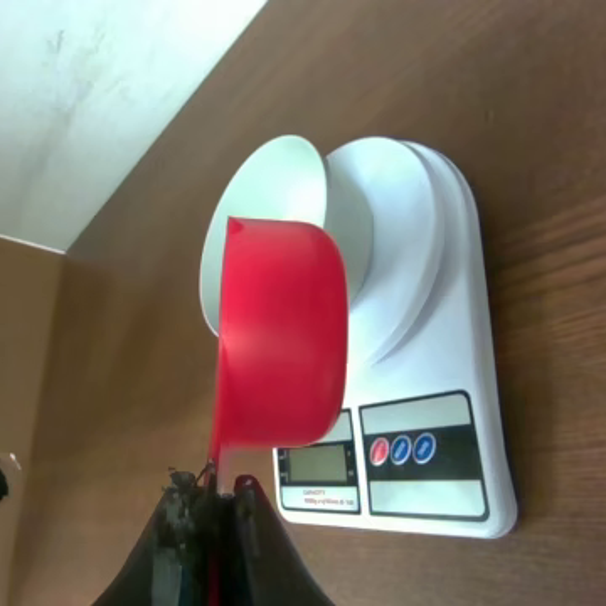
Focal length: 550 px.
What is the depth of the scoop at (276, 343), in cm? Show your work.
True size ~ 2.5 cm
Opposite edges: (219, 340), (345, 348)
Size in the image = sqrt((345 - 219)**2 + (348 - 340)**2) = 126 px
Distance from the camera = focal length * true size / size in the image = 550 * 2.5 / 126 = 10.9 cm
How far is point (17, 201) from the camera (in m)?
0.938
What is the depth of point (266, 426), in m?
0.109
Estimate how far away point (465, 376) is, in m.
0.245
